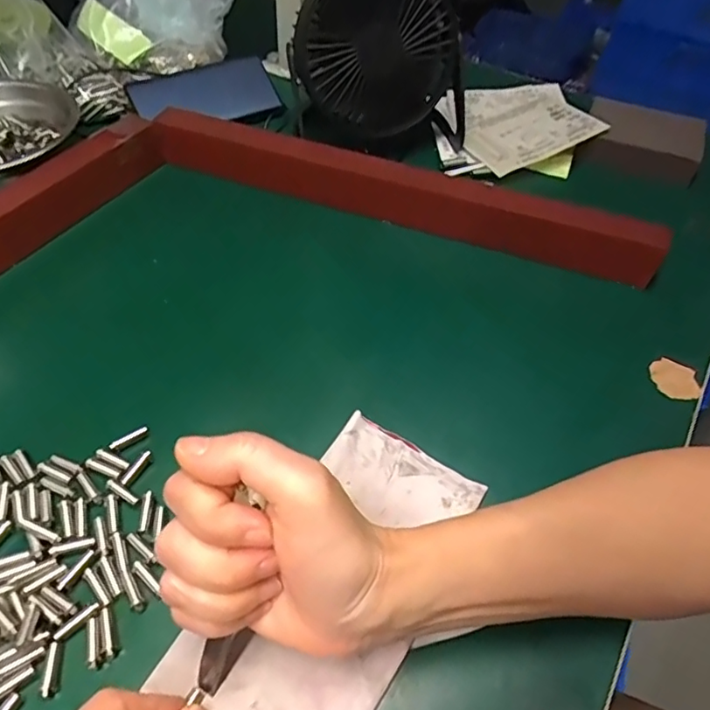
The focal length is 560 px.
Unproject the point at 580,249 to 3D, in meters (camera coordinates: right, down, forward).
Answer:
(0.157, -0.073, 0.391)

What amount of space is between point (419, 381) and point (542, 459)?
0.14 m

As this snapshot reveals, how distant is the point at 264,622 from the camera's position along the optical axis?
223 mm

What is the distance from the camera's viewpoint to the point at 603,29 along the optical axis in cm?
145.3

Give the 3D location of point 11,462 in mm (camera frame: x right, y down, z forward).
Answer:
(-185, 58, 303)

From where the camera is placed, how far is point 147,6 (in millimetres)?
525

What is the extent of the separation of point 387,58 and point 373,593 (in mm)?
399

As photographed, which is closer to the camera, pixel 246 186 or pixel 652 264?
pixel 652 264

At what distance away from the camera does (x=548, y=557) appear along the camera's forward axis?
0.23m

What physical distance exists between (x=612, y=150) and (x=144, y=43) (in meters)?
0.43

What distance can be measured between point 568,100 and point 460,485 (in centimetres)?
41.0

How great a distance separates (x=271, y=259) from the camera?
1.665 feet

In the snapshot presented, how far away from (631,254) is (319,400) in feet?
1.02

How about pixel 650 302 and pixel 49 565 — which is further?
pixel 650 302

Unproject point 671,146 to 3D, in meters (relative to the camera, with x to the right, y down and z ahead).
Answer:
(0.279, -0.184, 0.495)

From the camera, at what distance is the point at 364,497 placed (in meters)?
0.30

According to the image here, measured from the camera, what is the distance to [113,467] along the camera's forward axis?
0.30m

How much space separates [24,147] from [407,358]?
13.97 inches

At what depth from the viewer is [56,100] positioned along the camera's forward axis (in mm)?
444

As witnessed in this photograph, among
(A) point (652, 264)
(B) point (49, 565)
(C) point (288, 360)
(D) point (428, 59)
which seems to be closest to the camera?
(B) point (49, 565)

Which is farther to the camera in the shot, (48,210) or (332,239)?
(332,239)

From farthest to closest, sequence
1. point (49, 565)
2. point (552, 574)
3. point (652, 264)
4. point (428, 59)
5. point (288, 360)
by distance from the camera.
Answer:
point (288, 360), point (428, 59), point (652, 264), point (49, 565), point (552, 574)

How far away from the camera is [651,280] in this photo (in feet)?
1.29
